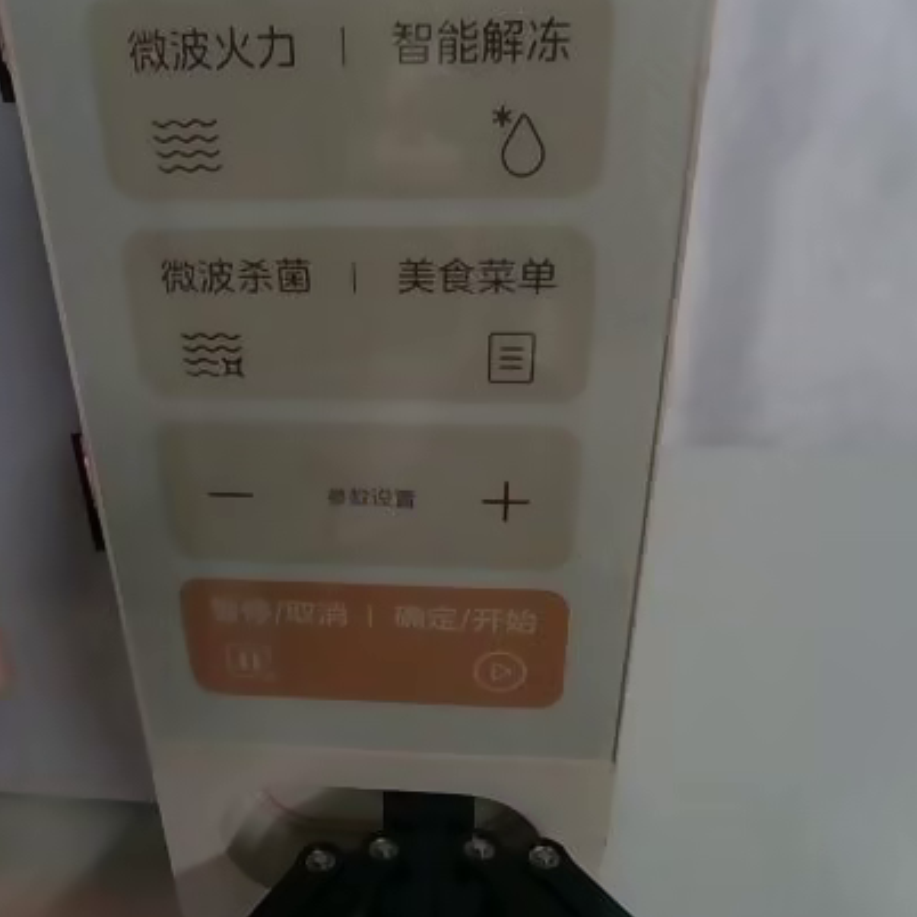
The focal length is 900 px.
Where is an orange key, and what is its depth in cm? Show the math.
Pixel: (370, 642)
Edges: (186, 637), (567, 650)
Size in the image = sqrt((567 - 186)^2 + (650 - 637)^2) = 381 px
Real size: about 5.8 cm
Depth = focal length * real size / size in the image = 900 * 5.8 / 381 = 13.7 cm
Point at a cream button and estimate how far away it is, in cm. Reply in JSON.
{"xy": [265, 840], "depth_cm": 16.1}
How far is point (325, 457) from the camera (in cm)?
12.2
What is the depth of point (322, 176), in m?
0.105
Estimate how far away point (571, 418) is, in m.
0.116
